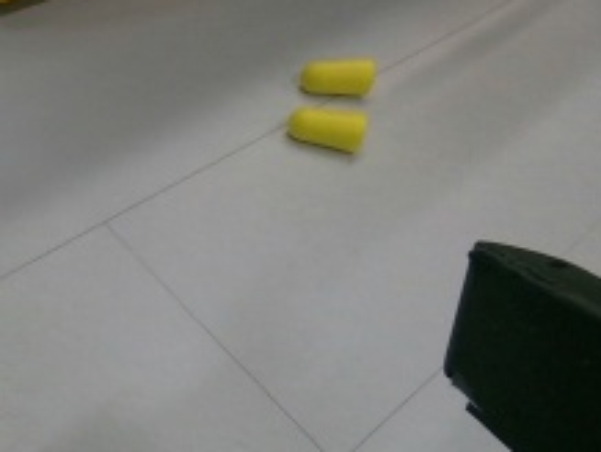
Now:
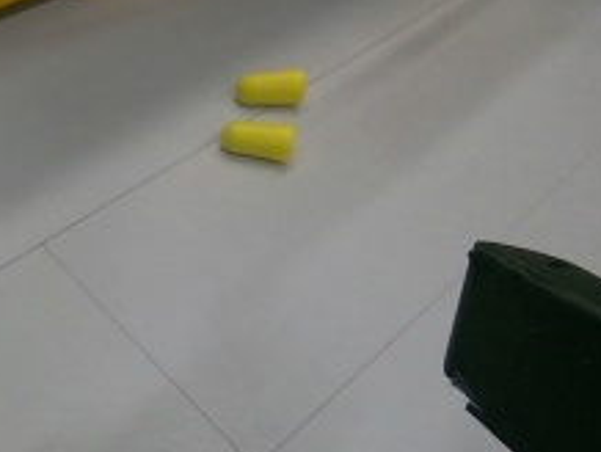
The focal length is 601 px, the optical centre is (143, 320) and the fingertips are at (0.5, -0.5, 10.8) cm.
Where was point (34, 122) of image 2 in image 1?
[94, 100]
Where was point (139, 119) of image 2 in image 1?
[202, 103]
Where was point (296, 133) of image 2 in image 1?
[368, 123]
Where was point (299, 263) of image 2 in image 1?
[371, 254]
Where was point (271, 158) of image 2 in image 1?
[339, 147]
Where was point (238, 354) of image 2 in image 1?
[310, 342]
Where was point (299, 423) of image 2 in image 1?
[377, 417]
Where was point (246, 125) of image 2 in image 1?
[316, 113]
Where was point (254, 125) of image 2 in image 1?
[324, 113]
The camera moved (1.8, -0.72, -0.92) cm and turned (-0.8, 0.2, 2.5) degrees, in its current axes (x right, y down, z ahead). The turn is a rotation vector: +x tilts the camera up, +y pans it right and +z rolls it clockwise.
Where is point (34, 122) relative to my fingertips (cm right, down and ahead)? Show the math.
In image 1: (94, 100)
Lens distortion: small
Corrected for the turn = (94, 100) rotated by (0.8, -0.2, -2.5) degrees = (82, 93)
Disparity in x = 82 - 34 = 48 px
Pixels from centre = 82 - 143 = -61 px
Depth = (focal length × move right - pixels from centre × move ahead) / disparity = (601 × 1.8 - (-61) × (-0.92)) / 48 = (1081.8 - 56.12) / 48 = 1025.68 / 48 = 21.4 cm
Right of the camera = (x - centre x) × depth / focal length = (34 - 143) × 21.4 / 601 = -3.9 cm
Down from the camera = (y - centre y) × depth / focal length = (122 - 320) × 21.4 / 601 = -7.1 cm
Offset = (right, down, depth) - fingertips = (-3.9, -7.1, 21.4) - (0.5, -0.5, 10.8) = (-4.4, -6.6, 10.6) cm
Between the fingers? no
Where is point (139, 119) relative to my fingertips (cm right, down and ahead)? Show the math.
In image 1: (202, 103)
Lens distortion: small
Corrected for the turn = (202, 103) rotated by (0.8, -0.2, -2.5) degrees = (190, 91)
Disparity in x = 190 - 139 = 51 px
Pixels from centre = 190 - 143 = 47 px
Depth = (focal length × move right - pixels from centre × move ahead) / disparity = (601 × 1.8 - 47 × (-0.92)) / 51 = (1081.8 - (-43.24)) / 51 = 1125.04 / 51 = 22.1 cm
Right of the camera = (x - centre x) × depth / focal length = (139 - 143) × 22.1 / 601 = -0.1 cm
Down from the camera = (y - centre y) × depth / focal length = (119 - 320) × 22.1 / 601 = -7.4 cm
Offset = (right, down, depth) - fingertips = (-0.1, -7.4, 22.1) - (0.5, -0.5, 10.8) = (-0.6, -6.9, 11.3) cm
Between the fingers? no
